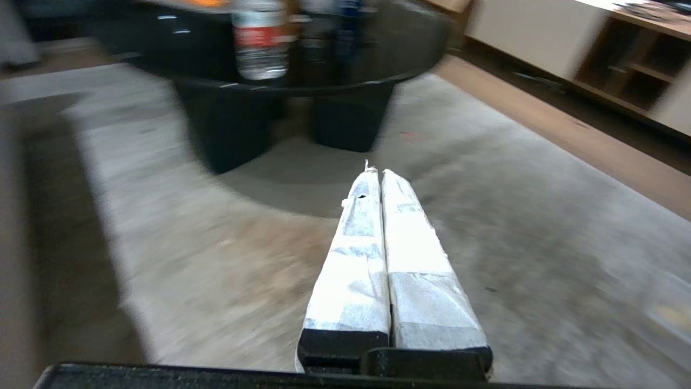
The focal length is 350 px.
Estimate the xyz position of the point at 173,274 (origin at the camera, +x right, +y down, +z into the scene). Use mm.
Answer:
(-412, 178, 831)

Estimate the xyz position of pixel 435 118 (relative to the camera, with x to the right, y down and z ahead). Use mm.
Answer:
(376, -344, 1451)

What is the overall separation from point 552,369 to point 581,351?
3.72 inches

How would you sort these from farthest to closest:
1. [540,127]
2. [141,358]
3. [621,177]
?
[540,127] → [621,177] → [141,358]

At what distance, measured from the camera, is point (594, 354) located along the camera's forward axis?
2.560 ft

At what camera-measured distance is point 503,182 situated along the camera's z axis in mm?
1184

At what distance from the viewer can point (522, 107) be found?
1.60 meters

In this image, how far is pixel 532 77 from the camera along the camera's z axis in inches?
72.14

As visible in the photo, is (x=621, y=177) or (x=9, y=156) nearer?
(x=9, y=156)

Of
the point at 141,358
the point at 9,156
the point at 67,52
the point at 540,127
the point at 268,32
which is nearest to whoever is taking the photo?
the point at 268,32

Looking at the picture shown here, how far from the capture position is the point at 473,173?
3.947 ft

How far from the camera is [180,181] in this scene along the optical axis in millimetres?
1058

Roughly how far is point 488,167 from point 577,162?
38.3 centimetres

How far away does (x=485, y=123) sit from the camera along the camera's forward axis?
1.46m

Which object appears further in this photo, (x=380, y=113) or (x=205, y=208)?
(x=380, y=113)

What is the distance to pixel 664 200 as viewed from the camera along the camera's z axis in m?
1.20

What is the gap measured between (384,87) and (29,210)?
97.9 centimetres

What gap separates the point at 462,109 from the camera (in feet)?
5.00

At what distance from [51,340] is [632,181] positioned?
1.78 m

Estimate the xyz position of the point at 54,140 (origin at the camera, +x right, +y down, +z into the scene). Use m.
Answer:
(-0.970, -0.201, 1.154)

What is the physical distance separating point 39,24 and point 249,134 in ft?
4.25

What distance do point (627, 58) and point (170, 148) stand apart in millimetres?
1813

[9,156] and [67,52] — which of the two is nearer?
[9,156]
